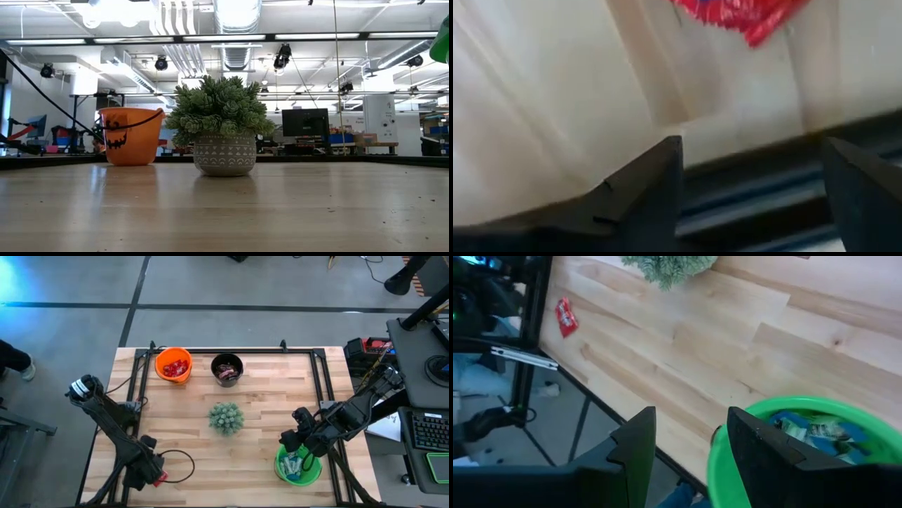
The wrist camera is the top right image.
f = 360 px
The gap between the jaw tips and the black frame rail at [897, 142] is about 5 inches.
